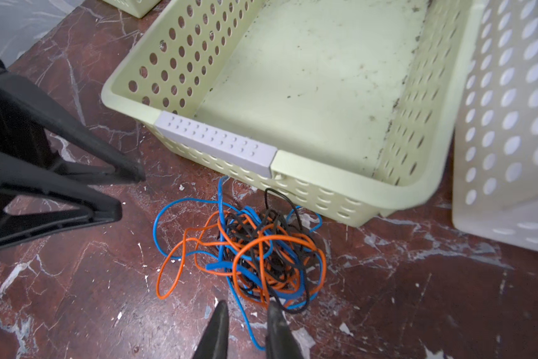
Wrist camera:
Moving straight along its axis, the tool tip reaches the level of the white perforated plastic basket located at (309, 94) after 168 mm.
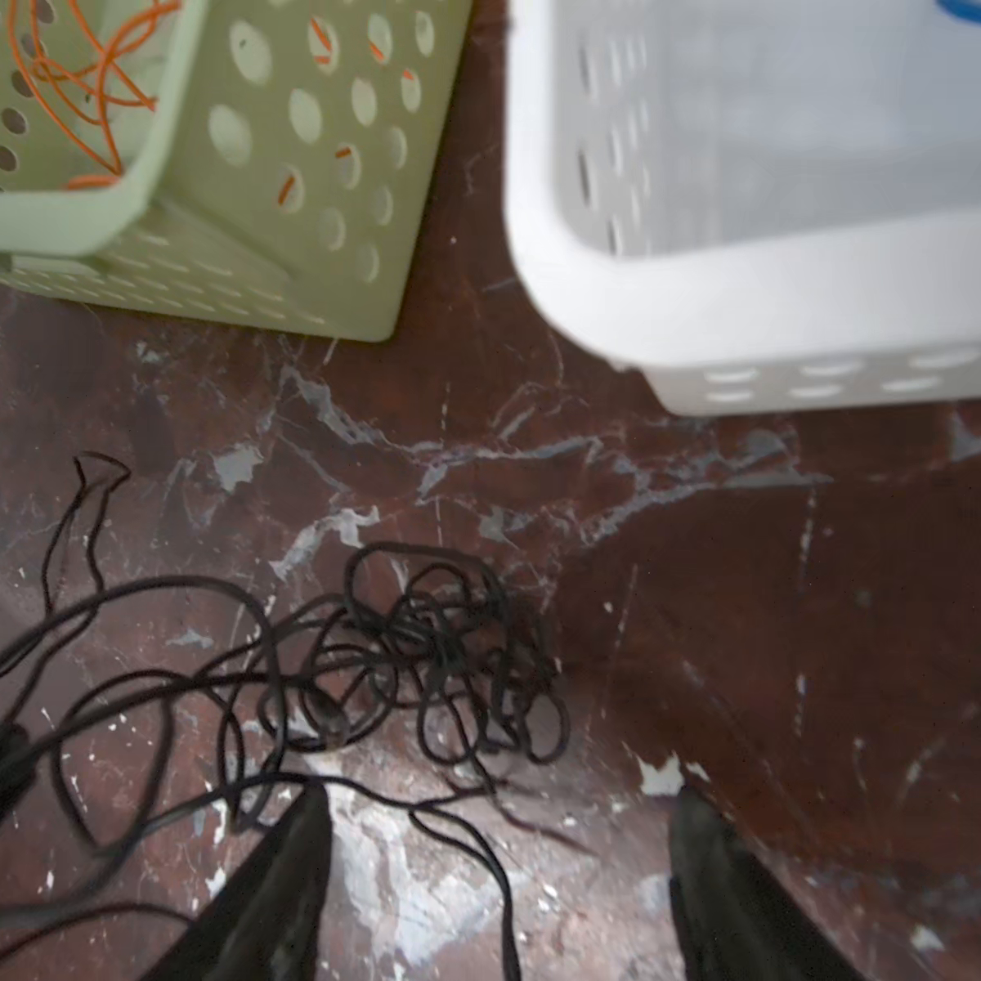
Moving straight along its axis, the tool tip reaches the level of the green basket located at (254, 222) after 61 mm.
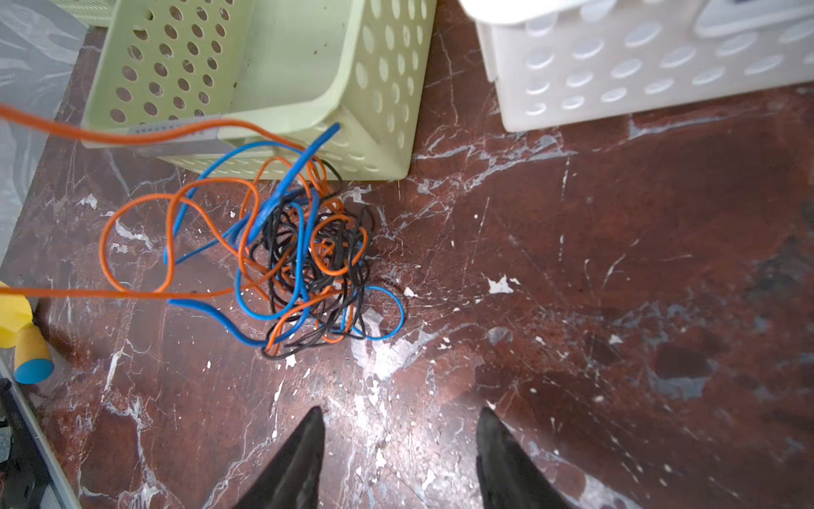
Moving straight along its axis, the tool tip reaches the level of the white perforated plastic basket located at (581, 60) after 60 mm.
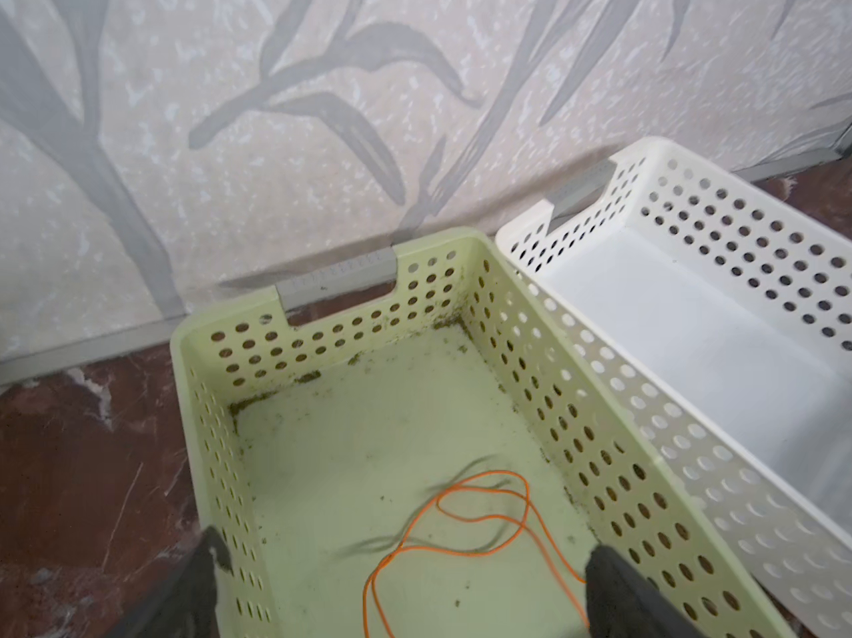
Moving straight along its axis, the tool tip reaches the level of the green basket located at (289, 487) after 152 mm.
